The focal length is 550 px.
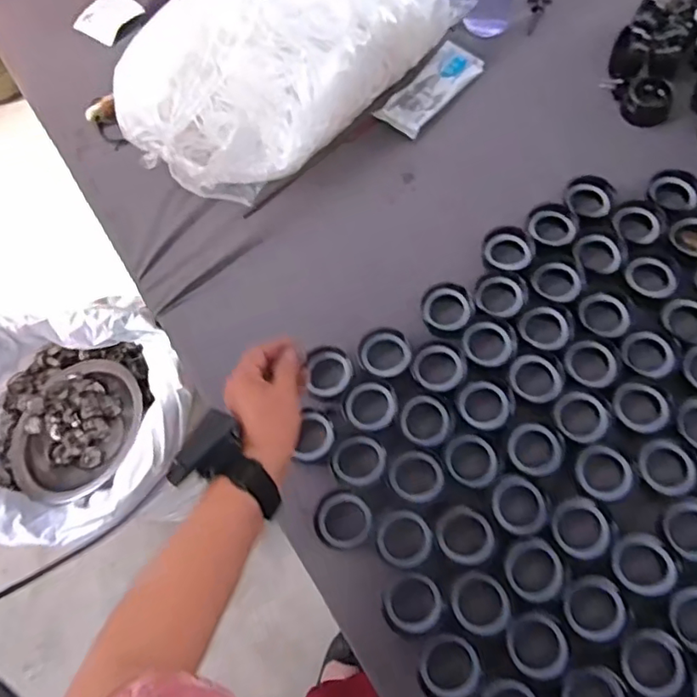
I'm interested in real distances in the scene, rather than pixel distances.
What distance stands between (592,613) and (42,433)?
44.69 inches

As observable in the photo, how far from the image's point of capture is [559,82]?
91.8 cm

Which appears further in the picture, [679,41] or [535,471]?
[679,41]

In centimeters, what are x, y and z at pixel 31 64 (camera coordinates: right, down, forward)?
(-55.9, -49.9, 100.6)

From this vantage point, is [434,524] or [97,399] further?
[97,399]

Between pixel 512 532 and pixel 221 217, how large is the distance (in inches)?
23.40

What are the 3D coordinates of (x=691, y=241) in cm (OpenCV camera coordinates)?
(47.7, -14.7, 77.1)

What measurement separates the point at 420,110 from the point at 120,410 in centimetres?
87.5

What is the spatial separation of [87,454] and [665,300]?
1.14m

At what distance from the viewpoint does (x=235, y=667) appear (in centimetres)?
121.0

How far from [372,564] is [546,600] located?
0.19 metres

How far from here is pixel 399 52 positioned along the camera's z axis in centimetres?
85.7

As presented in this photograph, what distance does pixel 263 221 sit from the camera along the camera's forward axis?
84.2cm

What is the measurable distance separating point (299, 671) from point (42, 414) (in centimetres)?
83.5

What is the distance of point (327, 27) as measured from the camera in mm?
767

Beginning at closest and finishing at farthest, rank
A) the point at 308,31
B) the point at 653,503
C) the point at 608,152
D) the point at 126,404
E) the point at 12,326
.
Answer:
1. the point at 653,503
2. the point at 308,31
3. the point at 608,152
4. the point at 12,326
5. the point at 126,404

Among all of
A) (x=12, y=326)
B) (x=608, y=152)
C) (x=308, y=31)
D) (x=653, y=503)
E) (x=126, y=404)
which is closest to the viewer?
(x=653, y=503)

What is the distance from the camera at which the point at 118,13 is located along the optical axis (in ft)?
3.47

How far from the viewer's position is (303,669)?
1.27 metres

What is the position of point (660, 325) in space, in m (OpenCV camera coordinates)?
(0.394, -0.029, 0.695)

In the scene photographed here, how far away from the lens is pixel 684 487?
0.61m

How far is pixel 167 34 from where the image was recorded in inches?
30.55
